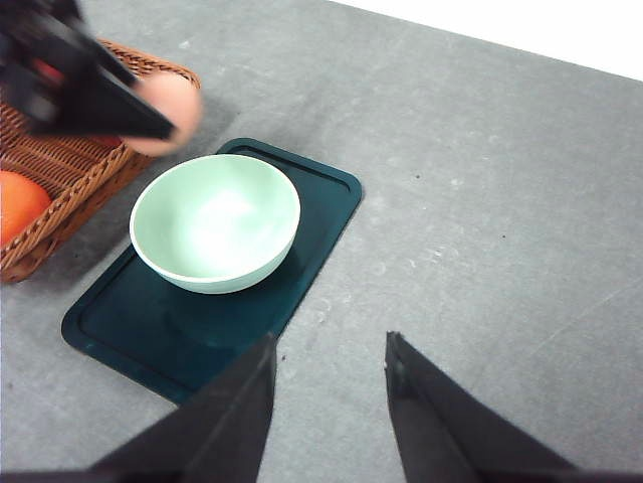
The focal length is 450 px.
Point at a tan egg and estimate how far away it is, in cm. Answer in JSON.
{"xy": [166, 91], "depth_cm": 30.2}
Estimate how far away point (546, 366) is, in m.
0.362
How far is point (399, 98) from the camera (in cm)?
55.8
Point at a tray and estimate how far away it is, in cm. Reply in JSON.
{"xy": [171, 337], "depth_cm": 36.7}
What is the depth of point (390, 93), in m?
0.563
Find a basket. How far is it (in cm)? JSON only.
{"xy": [74, 191], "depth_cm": 38.1}
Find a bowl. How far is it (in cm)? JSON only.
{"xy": [215, 221], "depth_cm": 41.9}
